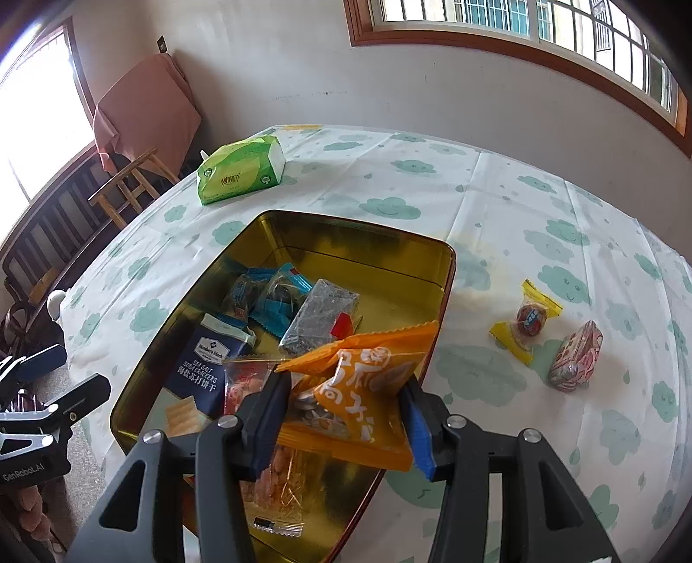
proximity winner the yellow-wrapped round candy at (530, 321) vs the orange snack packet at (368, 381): orange snack packet
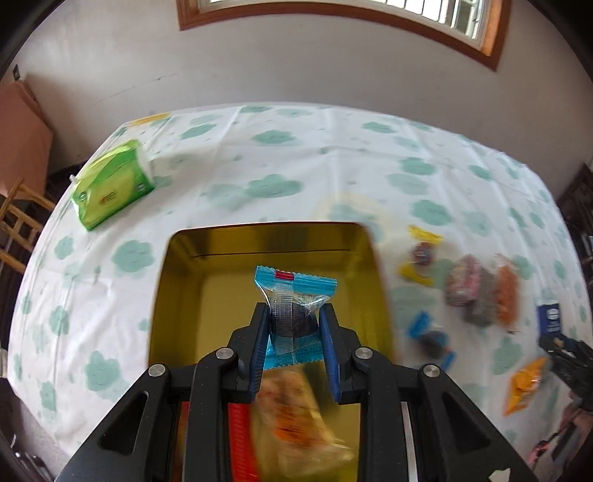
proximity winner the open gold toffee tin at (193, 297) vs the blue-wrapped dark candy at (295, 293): blue-wrapped dark candy
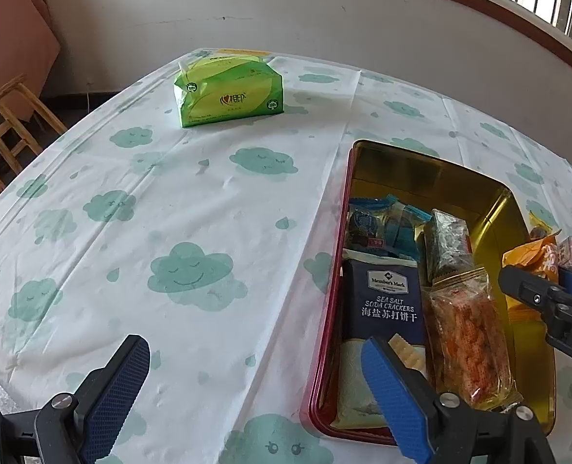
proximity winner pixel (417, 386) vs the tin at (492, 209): pixel (417, 386)
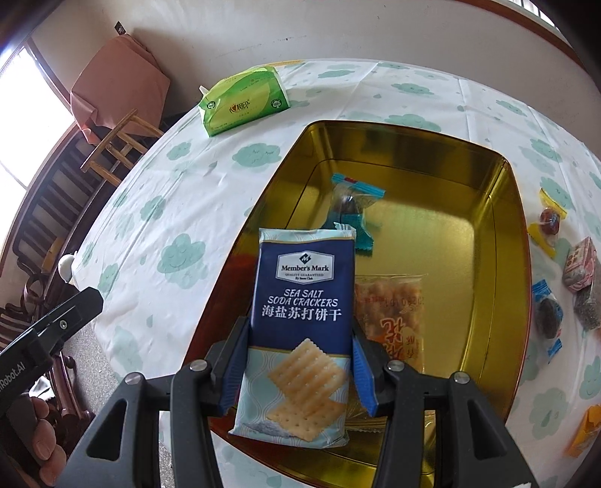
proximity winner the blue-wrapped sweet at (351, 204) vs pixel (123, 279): blue-wrapped sweet at (351, 204)
